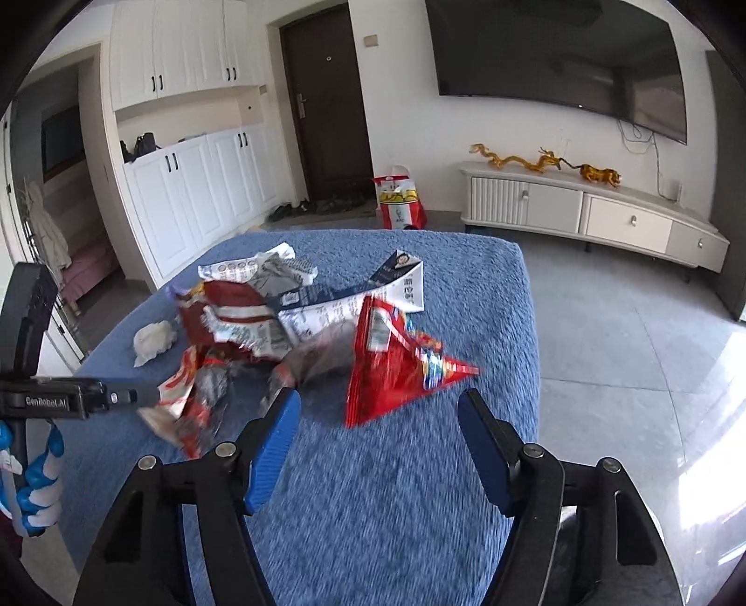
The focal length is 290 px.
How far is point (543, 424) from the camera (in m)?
0.610
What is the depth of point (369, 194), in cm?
241.4
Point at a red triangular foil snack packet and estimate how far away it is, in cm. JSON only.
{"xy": [397, 367], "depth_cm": 17.2}
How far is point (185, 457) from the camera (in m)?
0.171
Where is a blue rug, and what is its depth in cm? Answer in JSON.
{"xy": [379, 512], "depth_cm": 13.5}
